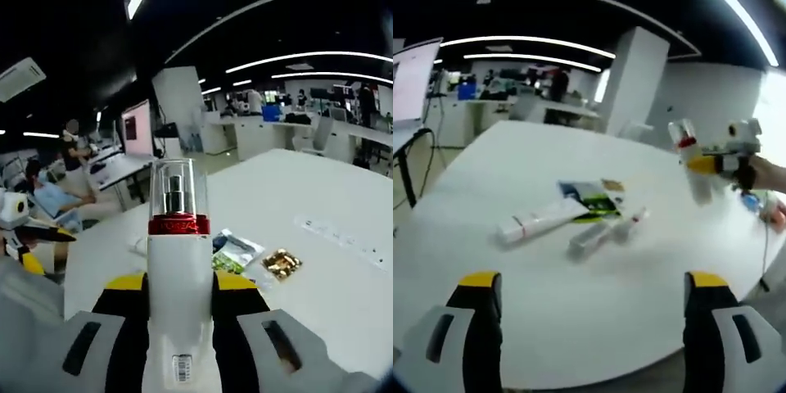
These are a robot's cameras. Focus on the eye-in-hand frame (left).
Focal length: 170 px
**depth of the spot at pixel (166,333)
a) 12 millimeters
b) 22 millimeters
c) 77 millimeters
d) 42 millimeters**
c)

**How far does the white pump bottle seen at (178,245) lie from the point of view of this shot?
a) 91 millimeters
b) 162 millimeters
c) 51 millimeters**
a)

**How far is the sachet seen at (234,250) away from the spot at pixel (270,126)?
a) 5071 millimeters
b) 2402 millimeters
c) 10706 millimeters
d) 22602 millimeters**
b)

